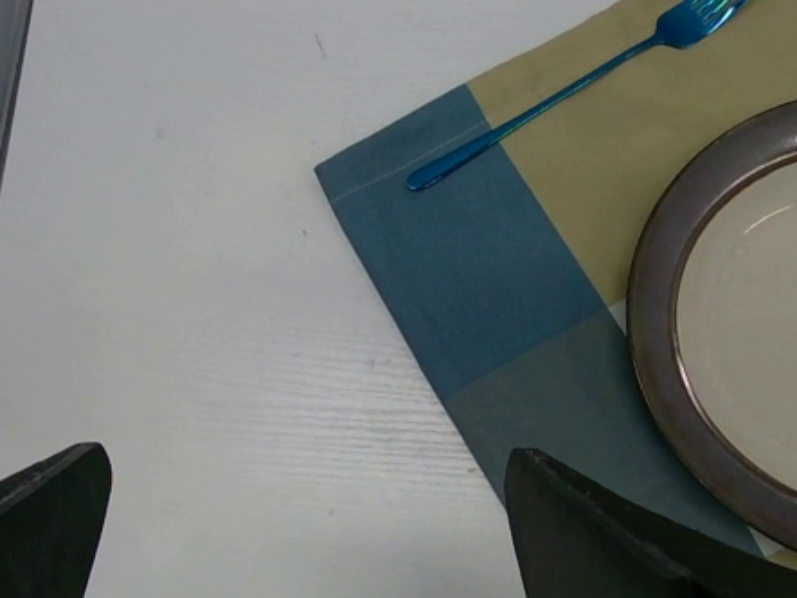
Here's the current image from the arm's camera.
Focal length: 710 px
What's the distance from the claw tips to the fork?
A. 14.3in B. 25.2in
A.
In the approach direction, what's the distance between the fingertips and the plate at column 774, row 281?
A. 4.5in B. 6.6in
B.
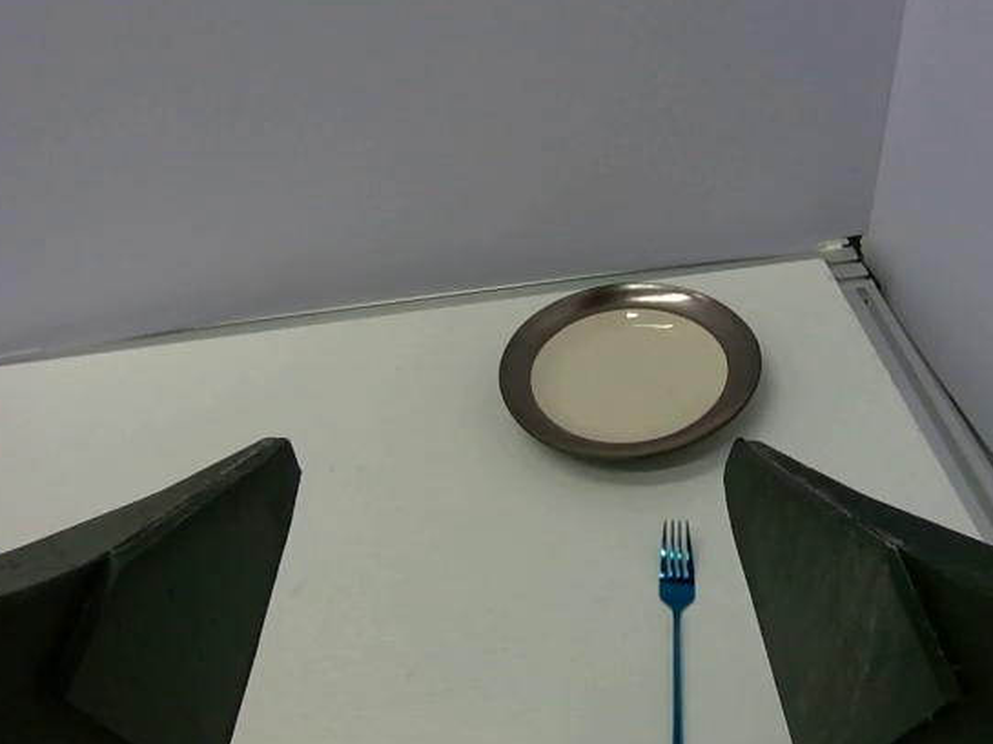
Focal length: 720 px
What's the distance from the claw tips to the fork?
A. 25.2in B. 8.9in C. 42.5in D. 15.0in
D.
